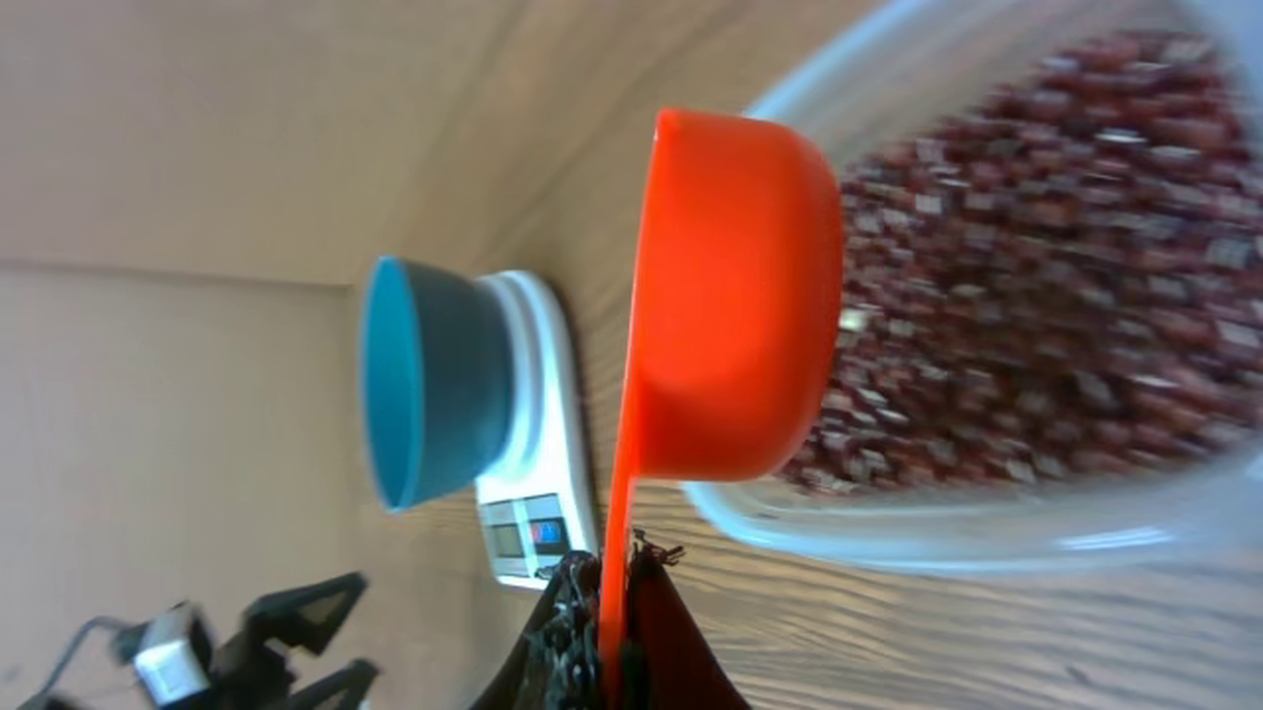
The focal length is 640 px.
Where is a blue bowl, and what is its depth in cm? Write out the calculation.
Pixel: (437, 373)
Edge pixels: (435, 269), (435, 497)
Size in the image = 497 − 269 = 228 px
Actual size ≈ 13.8 cm
Distance = focal length × actual size / size in the image = 640 × 13.8 / 228 = 38.7 cm
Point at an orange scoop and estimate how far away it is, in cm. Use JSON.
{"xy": [739, 259], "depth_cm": 8.9}
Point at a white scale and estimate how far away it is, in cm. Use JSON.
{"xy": [533, 484], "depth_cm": 41.6}
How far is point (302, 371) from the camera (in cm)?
107.0
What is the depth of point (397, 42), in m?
0.53
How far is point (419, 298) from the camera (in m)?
0.36
